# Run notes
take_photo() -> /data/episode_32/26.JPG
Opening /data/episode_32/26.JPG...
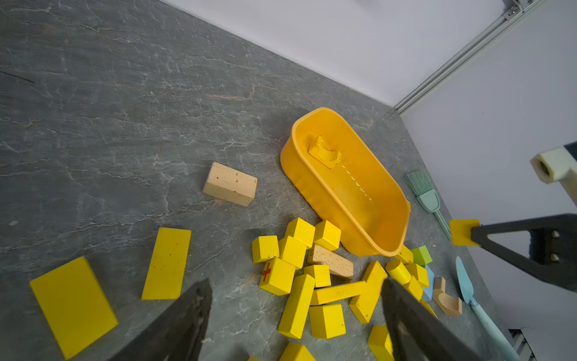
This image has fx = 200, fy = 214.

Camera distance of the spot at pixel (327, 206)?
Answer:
approximately 302 mm
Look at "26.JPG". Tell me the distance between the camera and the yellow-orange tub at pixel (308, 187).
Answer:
approximately 307 mm
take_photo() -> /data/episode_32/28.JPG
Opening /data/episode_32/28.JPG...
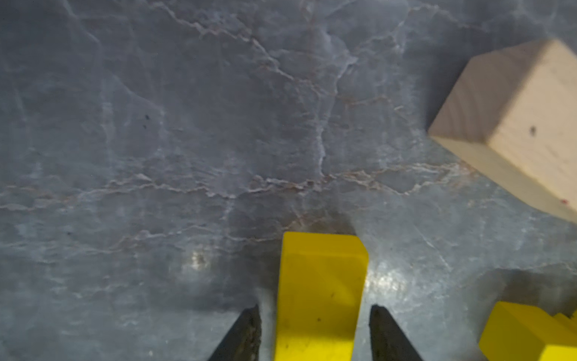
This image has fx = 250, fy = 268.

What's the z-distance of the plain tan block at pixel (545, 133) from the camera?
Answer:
approximately 62 mm
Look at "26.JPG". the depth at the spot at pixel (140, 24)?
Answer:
approximately 321 mm
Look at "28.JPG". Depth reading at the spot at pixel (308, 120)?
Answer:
approximately 89 mm
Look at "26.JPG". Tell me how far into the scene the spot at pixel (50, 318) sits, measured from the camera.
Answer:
approximately 149 mm
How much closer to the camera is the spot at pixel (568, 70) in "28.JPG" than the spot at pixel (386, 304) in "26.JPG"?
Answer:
32 mm
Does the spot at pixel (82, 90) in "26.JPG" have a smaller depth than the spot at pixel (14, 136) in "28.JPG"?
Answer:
no
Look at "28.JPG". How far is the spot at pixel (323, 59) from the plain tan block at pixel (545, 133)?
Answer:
approximately 67 mm
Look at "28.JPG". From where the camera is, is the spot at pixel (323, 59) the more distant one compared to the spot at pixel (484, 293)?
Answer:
no
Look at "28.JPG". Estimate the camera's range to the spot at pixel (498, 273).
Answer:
approximately 107 mm
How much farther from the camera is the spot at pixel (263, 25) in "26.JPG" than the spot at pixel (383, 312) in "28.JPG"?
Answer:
370 mm
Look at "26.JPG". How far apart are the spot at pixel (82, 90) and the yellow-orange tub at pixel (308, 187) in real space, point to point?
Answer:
approximately 300 mm
